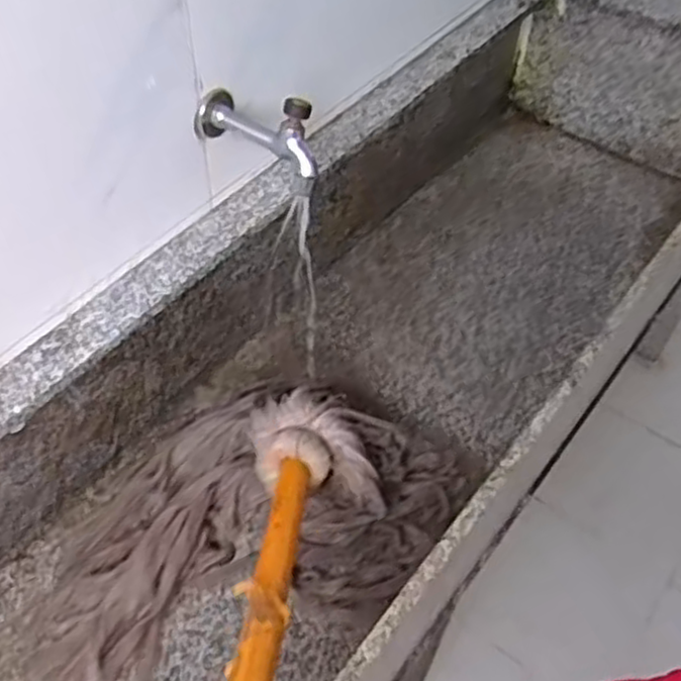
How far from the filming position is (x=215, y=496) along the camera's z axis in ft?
2.526

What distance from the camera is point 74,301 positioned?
0.672 m

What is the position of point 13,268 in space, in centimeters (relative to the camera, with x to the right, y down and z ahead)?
(-27.5, -6.1, 61.0)

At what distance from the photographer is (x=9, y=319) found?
0.627 meters

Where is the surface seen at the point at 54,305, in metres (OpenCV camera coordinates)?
(-0.259, -0.032, 0.656)

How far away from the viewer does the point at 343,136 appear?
85.9 cm

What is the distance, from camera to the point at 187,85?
662 millimetres

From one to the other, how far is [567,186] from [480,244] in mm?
194

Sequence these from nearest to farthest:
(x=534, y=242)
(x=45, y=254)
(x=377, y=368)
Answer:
(x=45, y=254)
(x=377, y=368)
(x=534, y=242)

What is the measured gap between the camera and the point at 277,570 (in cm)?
56.0

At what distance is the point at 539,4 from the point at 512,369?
1.859 ft

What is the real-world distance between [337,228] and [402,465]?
0.344 metres

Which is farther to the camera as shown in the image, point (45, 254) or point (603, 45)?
point (603, 45)

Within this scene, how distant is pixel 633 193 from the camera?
1139mm

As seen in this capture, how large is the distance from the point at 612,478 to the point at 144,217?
1134 millimetres

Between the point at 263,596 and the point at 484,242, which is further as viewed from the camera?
the point at 484,242

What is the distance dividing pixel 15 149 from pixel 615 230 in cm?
84.0

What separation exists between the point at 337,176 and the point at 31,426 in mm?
470

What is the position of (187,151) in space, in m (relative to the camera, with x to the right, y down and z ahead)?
(-0.145, -0.179, 0.700)

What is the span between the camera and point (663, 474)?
152.5 cm

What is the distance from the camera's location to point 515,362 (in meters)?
0.935

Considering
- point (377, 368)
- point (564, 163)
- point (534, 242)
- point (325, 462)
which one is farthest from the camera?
point (564, 163)

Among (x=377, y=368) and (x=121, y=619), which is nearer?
(x=121, y=619)
